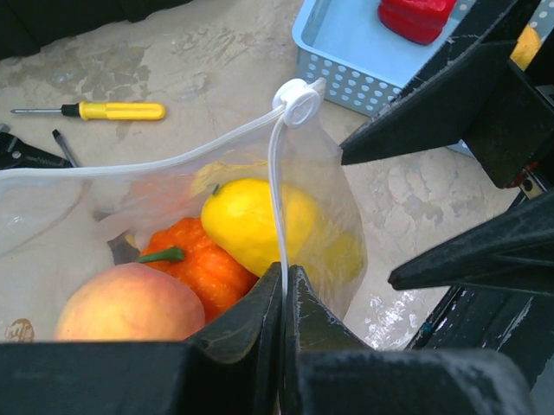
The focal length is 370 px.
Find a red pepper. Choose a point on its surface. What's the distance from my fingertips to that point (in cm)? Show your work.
Where the fingertips would meet: pixel (288, 271), depth ≈ 14.8 cm
Red pepper: pixel (415, 17), depth ≈ 43.9 cm
Forward = object depth − fingertip depth = 43.9 − 14.8 = 29.1 cm
Right of the fingertips ≈ 13.6 cm
Down from the fingertips ≈ -25.1 cm
Straight-line distance = √(forward² + right² + down²) = √(29.1² + 13.6² + (-25.1)²) = 40.8 cm
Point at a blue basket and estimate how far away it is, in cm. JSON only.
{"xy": [364, 88], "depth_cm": 38.6}
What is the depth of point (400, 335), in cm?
38.1
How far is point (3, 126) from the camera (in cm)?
36.7
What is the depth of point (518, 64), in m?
0.18
